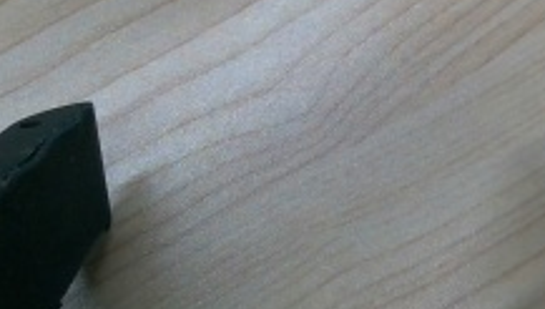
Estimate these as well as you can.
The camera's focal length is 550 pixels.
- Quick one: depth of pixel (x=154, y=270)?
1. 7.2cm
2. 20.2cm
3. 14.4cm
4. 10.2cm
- 4.
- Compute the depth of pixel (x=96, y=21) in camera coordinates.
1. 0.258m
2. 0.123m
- 2.
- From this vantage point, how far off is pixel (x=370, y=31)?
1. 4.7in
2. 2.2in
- 1.
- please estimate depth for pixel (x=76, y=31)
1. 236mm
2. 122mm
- 2.
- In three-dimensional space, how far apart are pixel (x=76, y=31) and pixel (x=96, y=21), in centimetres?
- 0.5cm
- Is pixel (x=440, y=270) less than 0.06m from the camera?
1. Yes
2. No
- 2.
